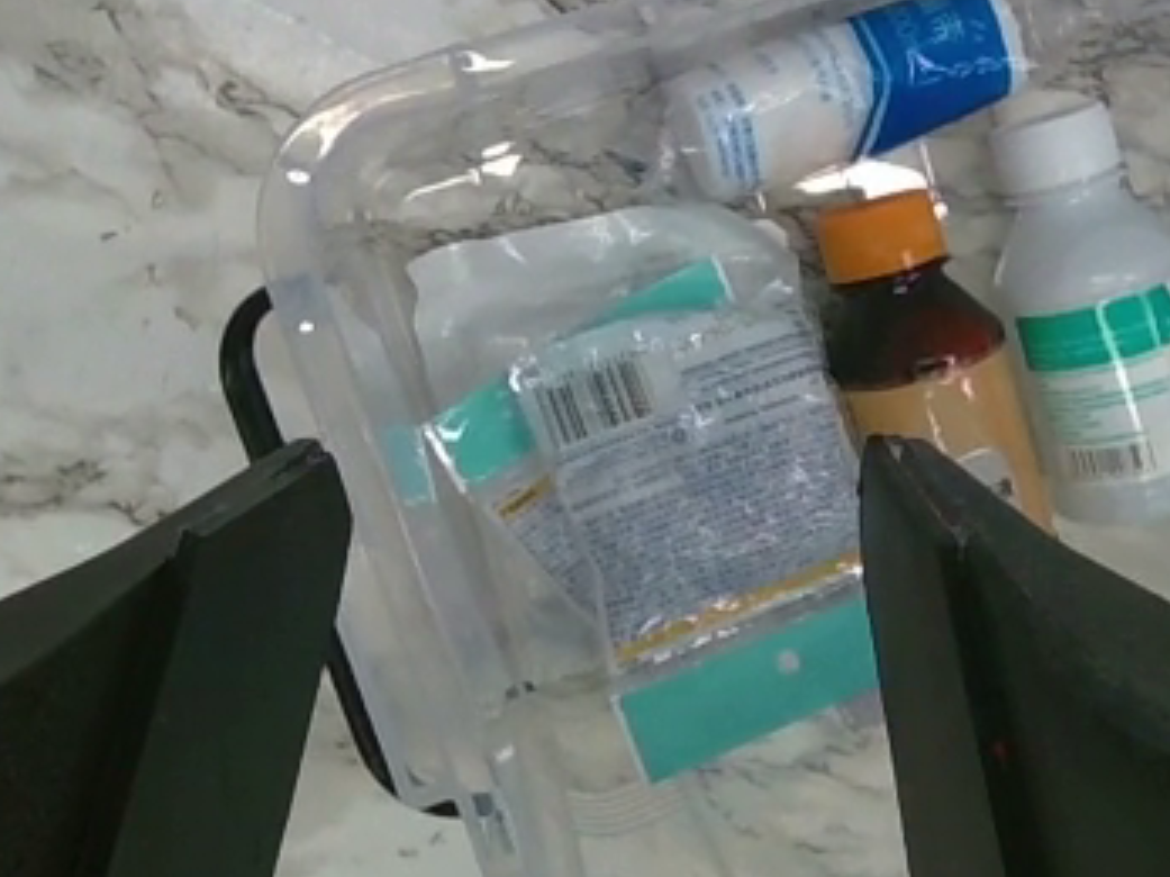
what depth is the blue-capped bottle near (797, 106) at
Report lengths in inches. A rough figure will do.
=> About 12 inches.
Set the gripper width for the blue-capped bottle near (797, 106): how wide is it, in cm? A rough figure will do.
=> About 3 centimeters.
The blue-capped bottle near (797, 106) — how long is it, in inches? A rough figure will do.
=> About 3 inches.
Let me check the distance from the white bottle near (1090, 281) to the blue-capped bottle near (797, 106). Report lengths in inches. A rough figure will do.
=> About 3 inches.
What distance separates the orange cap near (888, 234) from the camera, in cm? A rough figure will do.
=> About 31 centimeters.
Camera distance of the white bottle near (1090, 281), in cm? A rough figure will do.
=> About 31 centimeters.
